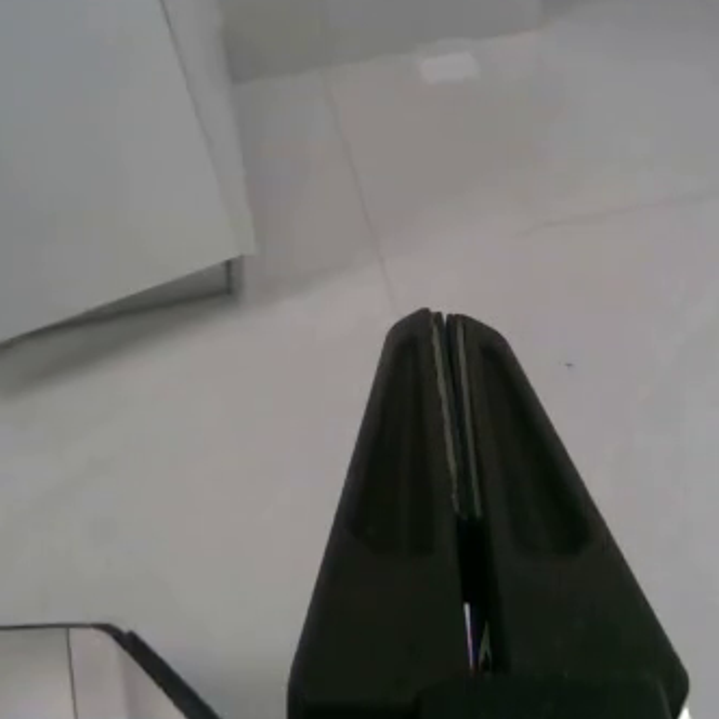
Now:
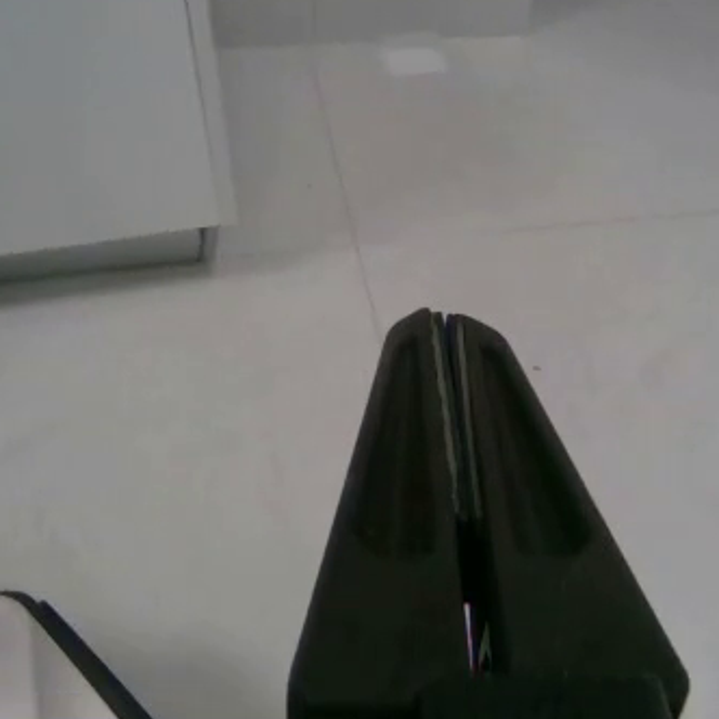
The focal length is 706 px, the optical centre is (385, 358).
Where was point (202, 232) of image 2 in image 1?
[227, 265]
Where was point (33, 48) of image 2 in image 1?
[43, 108]
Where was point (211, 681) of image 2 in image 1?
[261, 703]
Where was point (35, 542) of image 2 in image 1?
[89, 576]
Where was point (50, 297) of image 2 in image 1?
[92, 340]
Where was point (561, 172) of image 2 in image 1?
[585, 163]
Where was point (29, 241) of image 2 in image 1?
[65, 288]
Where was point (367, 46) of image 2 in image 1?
[380, 60]
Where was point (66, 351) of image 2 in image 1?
[108, 390]
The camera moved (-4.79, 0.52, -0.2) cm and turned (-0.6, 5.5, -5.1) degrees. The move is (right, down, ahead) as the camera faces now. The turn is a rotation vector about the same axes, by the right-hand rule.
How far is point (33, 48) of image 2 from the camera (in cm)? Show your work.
Same point in image 1: (43, 108)
Lens distortion: small
Corrected for the turn = (43, 108) rotated by (0.6, -5.5, 5.1) degrees = (-21, 52)
Disparity in x = -21 − 33 = -54 px
Pixels from centre = -21 − 385 = -406 px
Depth = (focal length × move right − pixels from centre × move ahead) ÷ disparity = (706 × (-4.79) − (-406) × (-0.2)) ÷ (-54) = (-3381.74 − 81.2) ÷ (-54) = -3462.94 ÷ (-54) = 64.1 cm
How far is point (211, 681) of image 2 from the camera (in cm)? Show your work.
Same point in image 1: (261, 703)
Lens distortion: small
Corrected for the turn = (261, 703) rotated by (0.6, -5.5, 5.1) degrees = (160, 686)
Disparity in x = 160 − 211 = -51 px
Pixels from centre = 160 − 385 = -225 px
Depth = (focal length × move right − pixels from centre × move ahead) ÷ disparity = (706 × (-4.79) − (-225) × (-0.2)) ÷ (-51) = (-3381.74 − 45) ÷ (-51) = -3426.74 ÷ (-51) = 67.2 cm
